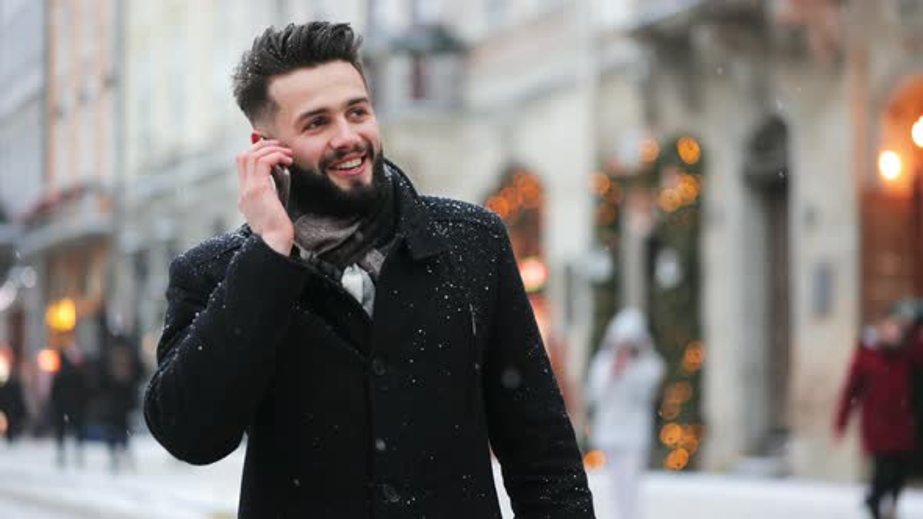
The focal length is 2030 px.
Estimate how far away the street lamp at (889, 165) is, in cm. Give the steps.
Endpoints: (889, 149), (889, 180)
Physical size ≈ 29.6 cm
Size in the image = 180 − 149 = 31 px
Depth = focal length × physical size ÷ size in the image = 2030 × 29.6 ÷ 31 = 1938.3 cm
